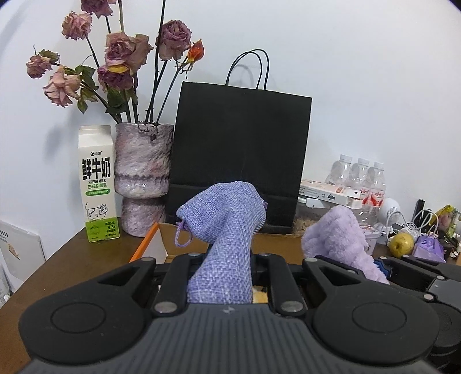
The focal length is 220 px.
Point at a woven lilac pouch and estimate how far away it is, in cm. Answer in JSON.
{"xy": [224, 215], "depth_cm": 13.6}
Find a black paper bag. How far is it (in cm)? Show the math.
Position in the image: (232, 134)
Edges: (172, 151), (302, 166)
Size in the image = sqrt((302 - 172)**2 + (166 - 151)**2) = 131 px
True size ~ 25.4 cm
Depth = focal length * true size / size in the image = 220 * 25.4 / 131 = 42.7 cm
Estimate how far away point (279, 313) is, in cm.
5.7
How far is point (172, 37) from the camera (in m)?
0.265
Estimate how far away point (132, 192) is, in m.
0.395
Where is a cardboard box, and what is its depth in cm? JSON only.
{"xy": [157, 244], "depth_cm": 34.1}
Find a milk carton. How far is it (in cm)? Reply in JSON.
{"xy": [96, 158], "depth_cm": 35.1}
